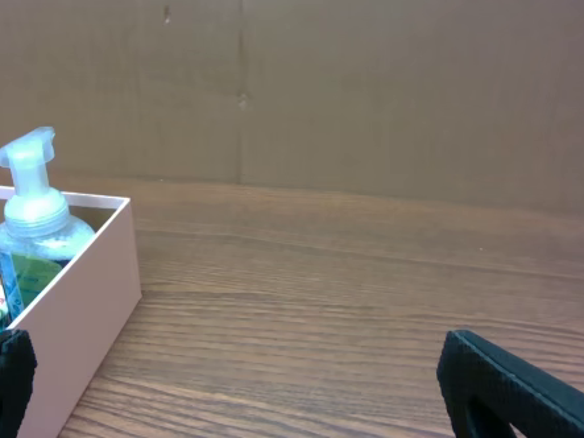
Q1. Whether the pump bottle at <29, 227> is to the gripper's right. Yes or no?
A1. no

Q2. Robot, how far forward along the tool axis is the pump bottle at <29, 227> from your fingertips? No need to be exact.
A2. About 19 cm along the axis.

